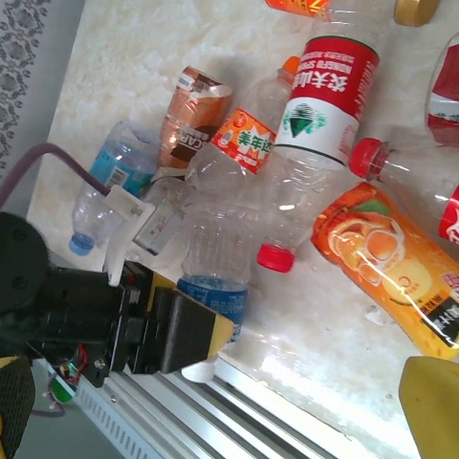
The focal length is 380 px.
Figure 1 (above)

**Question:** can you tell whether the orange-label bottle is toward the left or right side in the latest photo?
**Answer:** right

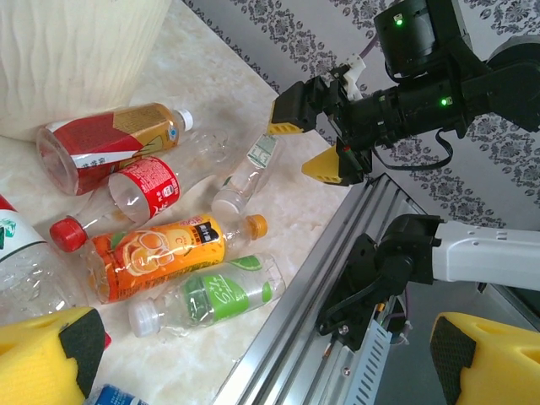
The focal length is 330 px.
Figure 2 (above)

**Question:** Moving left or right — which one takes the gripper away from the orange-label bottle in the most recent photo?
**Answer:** right

